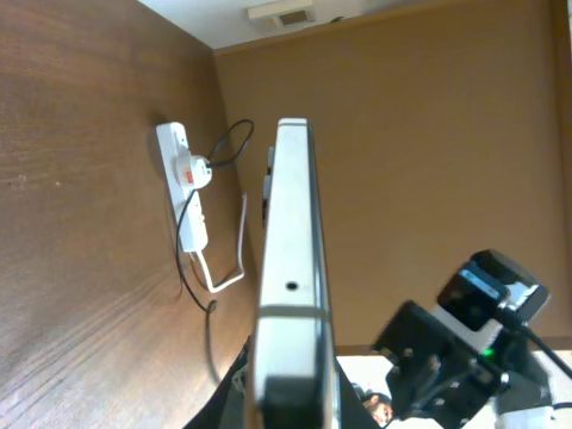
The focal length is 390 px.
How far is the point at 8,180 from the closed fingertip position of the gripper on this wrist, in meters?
0.330

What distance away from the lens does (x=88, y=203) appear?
0.419 m

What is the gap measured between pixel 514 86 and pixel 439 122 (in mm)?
177

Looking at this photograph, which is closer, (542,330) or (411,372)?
(411,372)

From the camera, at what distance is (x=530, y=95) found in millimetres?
848

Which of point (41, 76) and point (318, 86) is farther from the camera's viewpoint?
point (318, 86)

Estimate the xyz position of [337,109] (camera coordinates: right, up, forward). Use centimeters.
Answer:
(12.5, 25.3, 92.8)

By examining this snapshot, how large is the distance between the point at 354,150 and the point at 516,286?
62.3 centimetres

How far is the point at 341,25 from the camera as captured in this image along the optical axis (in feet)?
2.955

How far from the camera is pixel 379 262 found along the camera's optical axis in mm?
974

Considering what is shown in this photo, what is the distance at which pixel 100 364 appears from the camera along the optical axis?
39.8 cm

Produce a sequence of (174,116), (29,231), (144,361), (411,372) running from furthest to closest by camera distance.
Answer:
(174,116)
(144,361)
(29,231)
(411,372)

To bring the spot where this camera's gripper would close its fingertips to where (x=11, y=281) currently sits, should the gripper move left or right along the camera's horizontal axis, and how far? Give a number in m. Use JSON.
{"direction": "left", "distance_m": 0.220}

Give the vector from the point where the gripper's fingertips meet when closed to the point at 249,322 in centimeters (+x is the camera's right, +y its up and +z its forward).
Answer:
(-8.7, -22.2, 82.7)

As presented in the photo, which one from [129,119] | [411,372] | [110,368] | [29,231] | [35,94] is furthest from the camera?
[129,119]

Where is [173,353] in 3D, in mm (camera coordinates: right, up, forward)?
(-158, -195, 545)

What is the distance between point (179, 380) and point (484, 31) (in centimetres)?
92.5

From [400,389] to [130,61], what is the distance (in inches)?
20.91

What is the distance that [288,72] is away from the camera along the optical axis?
938 mm

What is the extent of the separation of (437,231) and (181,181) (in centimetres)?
63.4

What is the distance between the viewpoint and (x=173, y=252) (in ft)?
1.934

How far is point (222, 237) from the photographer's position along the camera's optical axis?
813 millimetres

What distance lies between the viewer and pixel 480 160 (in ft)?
2.913

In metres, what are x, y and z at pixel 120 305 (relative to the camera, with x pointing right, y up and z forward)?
(-0.188, -0.104, 0.445)

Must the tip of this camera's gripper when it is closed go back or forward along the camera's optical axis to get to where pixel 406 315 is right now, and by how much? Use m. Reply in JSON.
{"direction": "forward", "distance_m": 0.247}

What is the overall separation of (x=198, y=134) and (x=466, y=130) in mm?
603

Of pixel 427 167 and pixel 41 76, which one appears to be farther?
pixel 427 167
